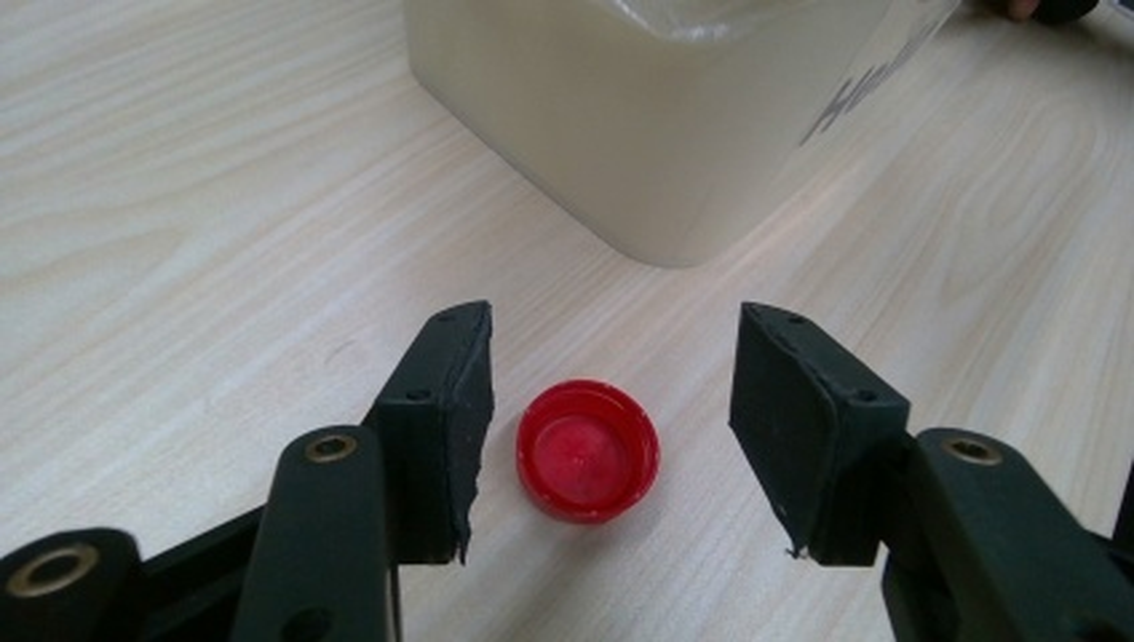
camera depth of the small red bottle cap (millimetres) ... 141
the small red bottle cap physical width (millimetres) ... 33
